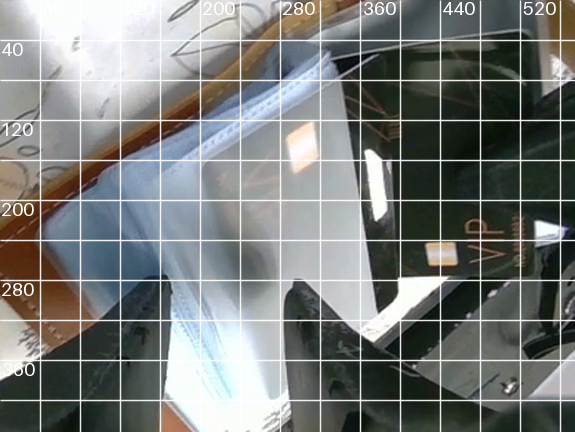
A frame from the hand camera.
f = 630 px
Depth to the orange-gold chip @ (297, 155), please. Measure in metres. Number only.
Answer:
0.150
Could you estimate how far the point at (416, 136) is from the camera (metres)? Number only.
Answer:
0.165
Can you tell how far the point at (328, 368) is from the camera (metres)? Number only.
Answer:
0.091
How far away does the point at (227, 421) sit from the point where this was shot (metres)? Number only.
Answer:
0.200
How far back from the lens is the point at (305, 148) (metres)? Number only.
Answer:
0.150
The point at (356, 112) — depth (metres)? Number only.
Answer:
0.156
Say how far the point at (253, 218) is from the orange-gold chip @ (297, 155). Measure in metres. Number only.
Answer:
0.018
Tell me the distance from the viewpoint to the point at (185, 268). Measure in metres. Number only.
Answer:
0.144
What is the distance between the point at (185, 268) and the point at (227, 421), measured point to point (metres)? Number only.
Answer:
0.077
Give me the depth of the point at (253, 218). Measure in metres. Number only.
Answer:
0.150
